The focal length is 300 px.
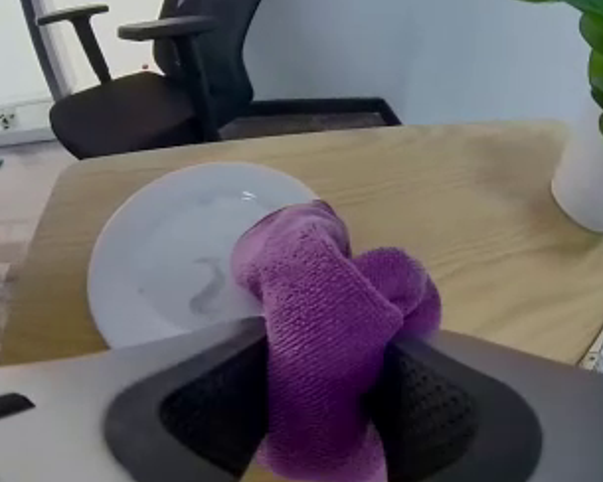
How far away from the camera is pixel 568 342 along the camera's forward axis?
0.153 m

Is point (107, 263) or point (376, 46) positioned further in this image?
point (376, 46)

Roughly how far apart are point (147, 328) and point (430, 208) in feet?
0.678

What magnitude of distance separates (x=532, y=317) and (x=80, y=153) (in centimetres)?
95.5

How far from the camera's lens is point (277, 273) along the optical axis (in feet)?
0.298

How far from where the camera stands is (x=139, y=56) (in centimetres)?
138.2

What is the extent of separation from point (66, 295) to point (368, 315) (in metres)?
0.192

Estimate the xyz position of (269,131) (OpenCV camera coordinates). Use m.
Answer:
(-0.176, -0.576, 1.503)

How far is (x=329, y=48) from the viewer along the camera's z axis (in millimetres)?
1294

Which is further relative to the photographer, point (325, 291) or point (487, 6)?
point (487, 6)

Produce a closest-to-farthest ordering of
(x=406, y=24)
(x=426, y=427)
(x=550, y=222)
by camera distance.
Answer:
(x=426, y=427)
(x=550, y=222)
(x=406, y=24)

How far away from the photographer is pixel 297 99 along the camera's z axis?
1.524 m

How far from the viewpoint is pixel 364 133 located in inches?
10.48

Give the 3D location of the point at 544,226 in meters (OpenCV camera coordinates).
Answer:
(0.203, -0.004, 0.206)

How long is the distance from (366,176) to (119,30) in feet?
1.921

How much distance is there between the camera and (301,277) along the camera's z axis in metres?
0.087

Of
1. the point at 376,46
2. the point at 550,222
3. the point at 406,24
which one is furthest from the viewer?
the point at 376,46

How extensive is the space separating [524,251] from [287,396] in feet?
0.669

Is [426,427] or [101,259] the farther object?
[101,259]

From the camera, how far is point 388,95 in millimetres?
1526

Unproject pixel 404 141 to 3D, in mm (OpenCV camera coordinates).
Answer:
(98, -94, 262)

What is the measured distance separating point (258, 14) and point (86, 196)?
4.446 ft

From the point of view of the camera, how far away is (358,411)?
0.093 m
